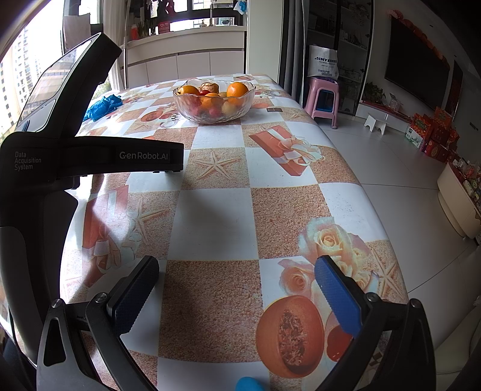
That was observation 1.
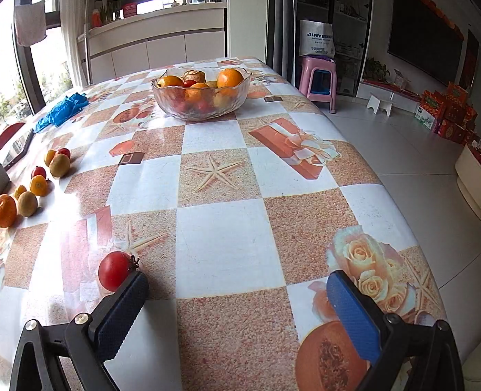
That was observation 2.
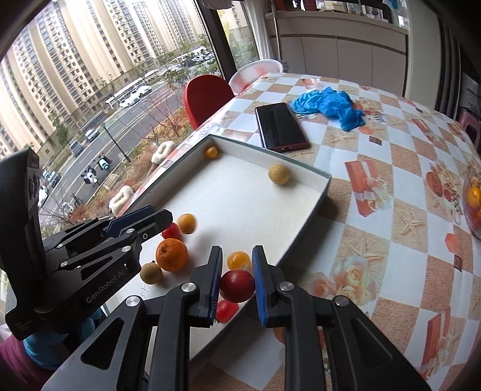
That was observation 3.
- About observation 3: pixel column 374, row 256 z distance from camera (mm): 151
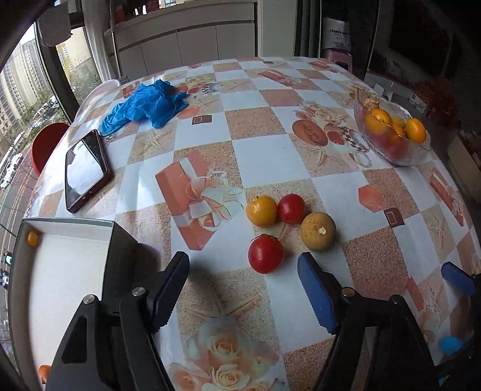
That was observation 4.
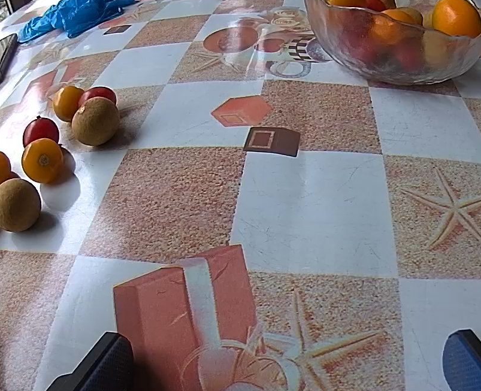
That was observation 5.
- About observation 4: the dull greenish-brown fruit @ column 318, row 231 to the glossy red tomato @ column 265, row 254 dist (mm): 37
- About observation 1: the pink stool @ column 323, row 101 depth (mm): 1349
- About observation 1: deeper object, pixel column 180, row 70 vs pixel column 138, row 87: pixel column 180, row 70
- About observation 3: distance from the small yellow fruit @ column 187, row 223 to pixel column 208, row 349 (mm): 140
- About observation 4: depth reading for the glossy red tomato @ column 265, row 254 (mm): 108
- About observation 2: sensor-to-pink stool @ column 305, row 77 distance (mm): 1384
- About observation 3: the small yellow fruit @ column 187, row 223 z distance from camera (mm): 205
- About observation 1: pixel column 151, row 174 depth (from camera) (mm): 174
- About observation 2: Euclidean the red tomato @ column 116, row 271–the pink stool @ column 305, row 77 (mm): 1699
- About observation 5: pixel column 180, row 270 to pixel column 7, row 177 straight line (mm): 131
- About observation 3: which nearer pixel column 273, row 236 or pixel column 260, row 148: pixel column 273, row 236
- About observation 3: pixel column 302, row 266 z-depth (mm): 171
